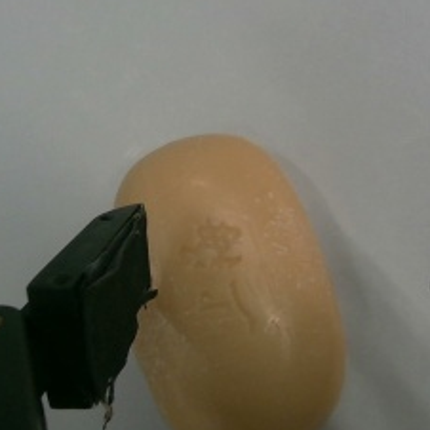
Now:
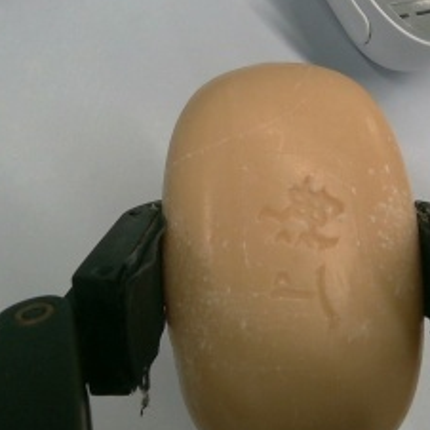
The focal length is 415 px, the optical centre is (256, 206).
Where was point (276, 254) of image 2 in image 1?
moved
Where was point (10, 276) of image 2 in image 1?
[155, 73]
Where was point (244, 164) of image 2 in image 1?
moved
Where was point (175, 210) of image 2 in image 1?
moved
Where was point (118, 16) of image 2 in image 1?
out of view
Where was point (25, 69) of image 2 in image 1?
out of view
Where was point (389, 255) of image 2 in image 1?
moved
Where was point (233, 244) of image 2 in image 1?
moved
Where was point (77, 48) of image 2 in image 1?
out of view
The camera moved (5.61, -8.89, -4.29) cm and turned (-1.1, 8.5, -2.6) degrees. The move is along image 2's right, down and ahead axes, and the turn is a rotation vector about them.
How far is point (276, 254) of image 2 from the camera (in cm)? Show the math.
Same point in image 1: it moved, so can't triangulate
Depth ≈ 7.7 cm
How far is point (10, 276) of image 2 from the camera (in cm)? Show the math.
Same point in image 1: (155, 73)
Lens distortion: small
With the camera's turn undone = (155, 73) rotated by (1.1, -8.5, 2.6) degrees = (93, 51)
Disparity in y = 51 − 276 = -225 px
Pixels from centre = 51 − 206 = -155 px
Depth = (focal length × move down − pixels from centre × move ahead) ÷ disparity = (415 × (-8.89) − (-155) × (-4.29)) ÷ (-225) = (-3689.35 − 664.95) ÷ (-225) = -4354.3 ÷ (-225) = 19.4 cm
